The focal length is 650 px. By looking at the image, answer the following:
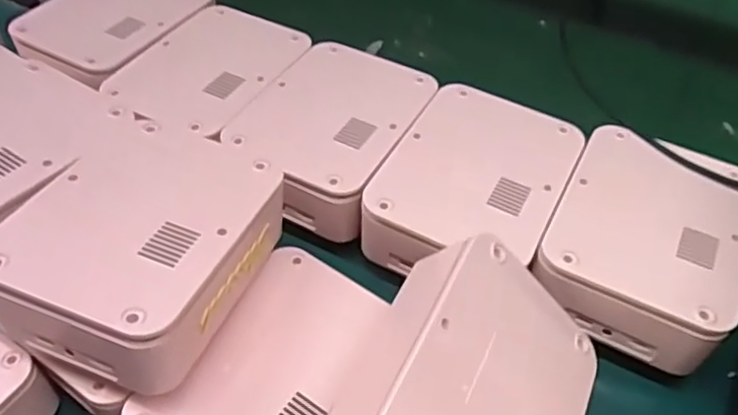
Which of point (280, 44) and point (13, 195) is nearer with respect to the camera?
point (13, 195)

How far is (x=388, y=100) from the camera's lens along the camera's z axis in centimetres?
41.5

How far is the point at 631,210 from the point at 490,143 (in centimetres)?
8.8

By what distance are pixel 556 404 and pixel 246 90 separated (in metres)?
0.267

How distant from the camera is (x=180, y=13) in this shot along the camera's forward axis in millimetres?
480

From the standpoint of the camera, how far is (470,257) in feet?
0.983

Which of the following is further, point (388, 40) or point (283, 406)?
point (388, 40)

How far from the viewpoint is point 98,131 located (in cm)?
34.6

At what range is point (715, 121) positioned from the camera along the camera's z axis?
47.8 cm

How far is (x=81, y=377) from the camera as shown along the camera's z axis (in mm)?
311

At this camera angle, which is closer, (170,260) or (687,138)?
(170,260)

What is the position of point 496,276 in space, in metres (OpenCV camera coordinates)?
(0.060, 0.033, 0.305)

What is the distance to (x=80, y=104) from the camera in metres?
0.359

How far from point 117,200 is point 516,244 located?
20.2cm

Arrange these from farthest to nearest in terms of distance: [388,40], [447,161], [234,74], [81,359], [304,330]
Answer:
[388,40] > [234,74] > [447,161] > [304,330] > [81,359]

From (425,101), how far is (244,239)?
16.4 centimetres

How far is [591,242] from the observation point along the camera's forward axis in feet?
1.110

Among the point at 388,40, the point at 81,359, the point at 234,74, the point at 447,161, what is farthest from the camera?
the point at 388,40

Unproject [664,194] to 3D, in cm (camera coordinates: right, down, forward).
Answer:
(16.6, -0.7, 36.4)

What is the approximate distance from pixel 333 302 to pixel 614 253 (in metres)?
0.148

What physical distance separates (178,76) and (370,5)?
21.1cm

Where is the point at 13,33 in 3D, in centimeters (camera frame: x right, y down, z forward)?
(-24.6, -12.1, 44.6)

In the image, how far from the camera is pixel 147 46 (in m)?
0.450
